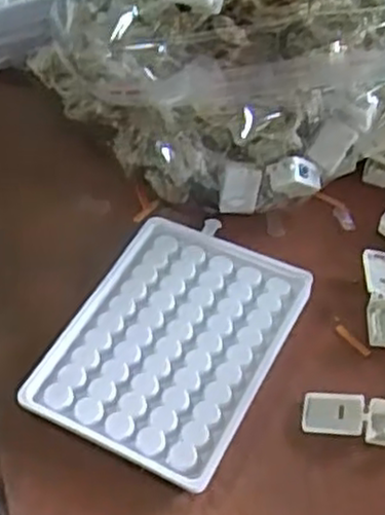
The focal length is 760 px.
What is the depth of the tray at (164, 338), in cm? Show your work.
Edge pixels: (218, 237), (104, 450)
Actual span ≈ 11.6 cm
Span in the image = sqrt((218 - 104)^2 + (450 - 237)^2) = 242 px
Depth = focal length * actual span / span in the image = 760 * 11.6 / 242 = 36.4 cm
